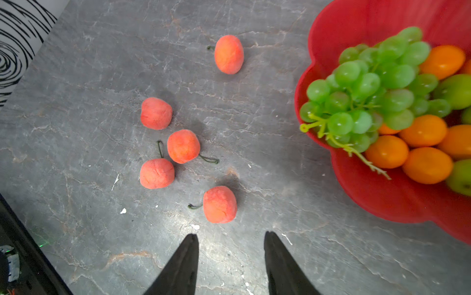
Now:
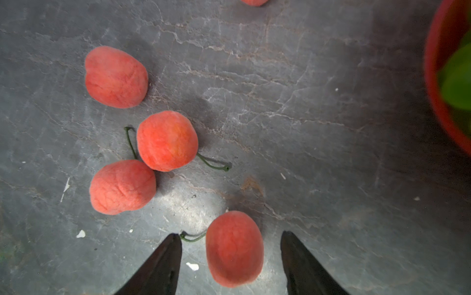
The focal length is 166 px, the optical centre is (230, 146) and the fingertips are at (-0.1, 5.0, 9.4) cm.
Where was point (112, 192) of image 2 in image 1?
[153, 172]
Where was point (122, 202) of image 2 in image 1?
[157, 179]
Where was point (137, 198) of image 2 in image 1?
[165, 177]
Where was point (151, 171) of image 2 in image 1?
[172, 164]
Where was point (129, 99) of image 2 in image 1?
[162, 124]
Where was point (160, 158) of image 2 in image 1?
[179, 153]
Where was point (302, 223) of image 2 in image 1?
[261, 193]
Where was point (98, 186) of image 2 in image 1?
[145, 169]
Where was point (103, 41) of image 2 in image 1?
[146, 92]
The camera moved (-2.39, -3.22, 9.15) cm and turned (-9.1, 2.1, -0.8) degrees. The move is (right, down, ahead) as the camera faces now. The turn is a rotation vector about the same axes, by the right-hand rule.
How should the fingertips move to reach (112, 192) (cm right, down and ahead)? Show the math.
Same point in image 1: (153, 172)
Lens distortion: small
Without the rotation = (153, 172) rotated by (9.1, -2.1, 0.8) degrees = (146, 145)
Disparity in y = 145 - 192 = -47 px
Pixels from centre = 145 - 146 = -1 px
Depth = (focal length × move down - pixels from centre × move ahead) / disparity = (166 × (-3.22) - (-1) × 9.15) / (-47) = (-534.52 - (-9.15)) / (-47) = -525.37 / (-47) = 11.2 cm
Right of the camera ≈ -8.0 cm
Down from the camera ≈ 2.9 cm
Offset = (right, down, depth) - fingertips = (-8.0, 2.9, 11.2) - (-0.1, 5.0, 9.4) = (-7.9, -2.1, 1.8) cm
Is that point where the fingertips would close? no
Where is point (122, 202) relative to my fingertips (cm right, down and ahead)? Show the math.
Same point in image 1: (157, 179)
Lens distortion: small
Without the rotation = (157, 179) rotated by (9.1, -2.1, 0.8) degrees = (151, 151)
Disparity in y = 151 - 202 = -51 px
Pixels from centre = 151 - 146 = 5 px
Depth = (focal length × move down - pixels from centre × move ahead) / disparity = (166 × (-3.22) - 5 × 9.15) / (-51) = (-534.52 - 45.75) / (-51) = -580.27 / (-51) = 11.4 cm
Right of the camera ≈ -7.4 cm
Down from the camera ≈ 3.6 cm
Offset = (right, down, depth) - fingertips = (-7.4, 3.6, 11.4) - (-0.1, 5.0, 9.4) = (-7.3, -1.4, 2.0) cm
Is that point where the fingertips would close? no
